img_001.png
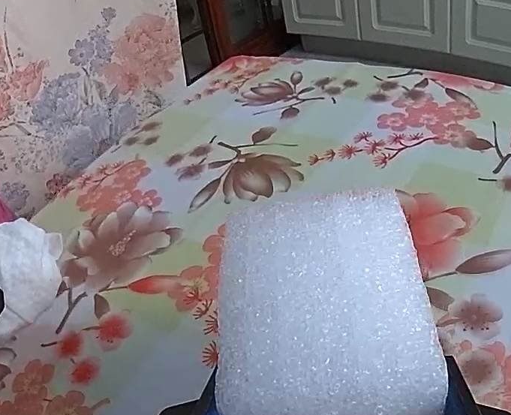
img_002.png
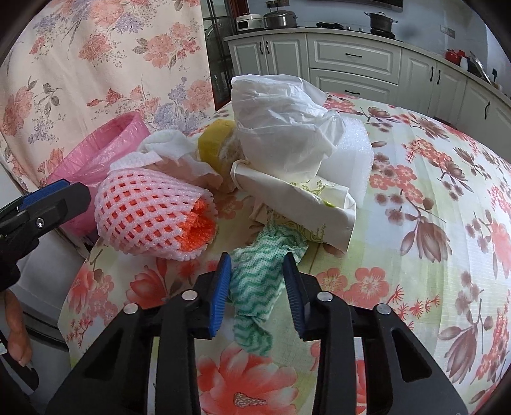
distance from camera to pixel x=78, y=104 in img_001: 23 inches
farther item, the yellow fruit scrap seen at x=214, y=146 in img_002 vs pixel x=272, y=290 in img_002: The yellow fruit scrap seen at x=214, y=146 in img_002
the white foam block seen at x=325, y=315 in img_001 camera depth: 4 inches
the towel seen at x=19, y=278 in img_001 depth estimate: 7 inches
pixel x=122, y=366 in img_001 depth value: 8 inches
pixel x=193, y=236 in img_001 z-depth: 10 inches
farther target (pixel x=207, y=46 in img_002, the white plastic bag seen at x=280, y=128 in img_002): Pixel x=207, y=46 in img_002
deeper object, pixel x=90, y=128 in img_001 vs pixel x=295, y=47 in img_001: Pixel x=295, y=47 in img_001
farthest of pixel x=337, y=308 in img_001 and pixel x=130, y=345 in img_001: Pixel x=130, y=345 in img_001
